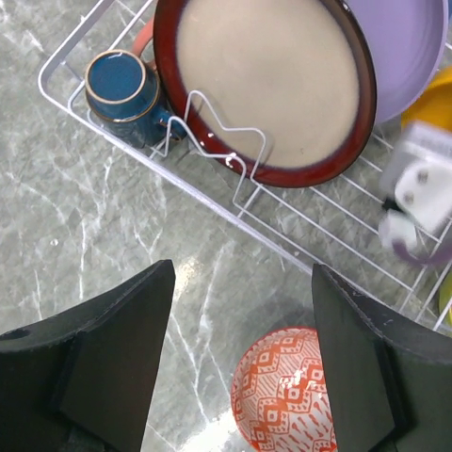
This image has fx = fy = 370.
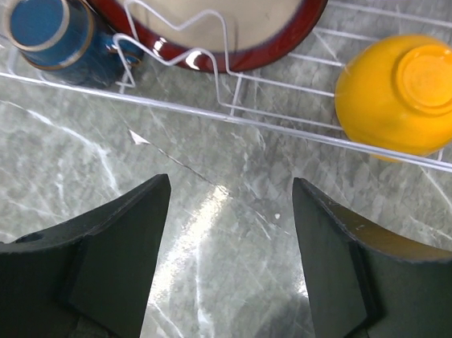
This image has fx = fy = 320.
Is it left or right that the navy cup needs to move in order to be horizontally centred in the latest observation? right
